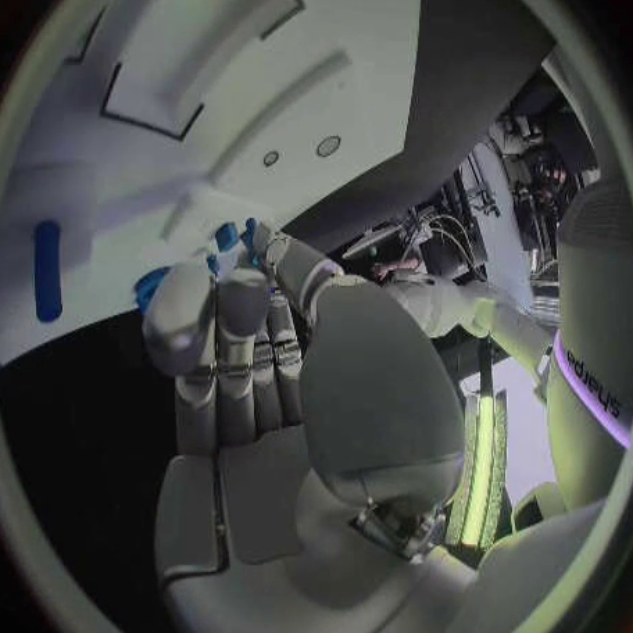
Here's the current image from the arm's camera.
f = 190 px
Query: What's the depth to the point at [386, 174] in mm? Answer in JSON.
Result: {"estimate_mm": 257}
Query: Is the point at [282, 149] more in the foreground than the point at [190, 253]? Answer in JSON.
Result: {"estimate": true}
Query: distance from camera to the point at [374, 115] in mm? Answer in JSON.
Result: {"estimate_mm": 121}
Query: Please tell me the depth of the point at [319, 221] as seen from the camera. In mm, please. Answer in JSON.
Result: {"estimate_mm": 344}
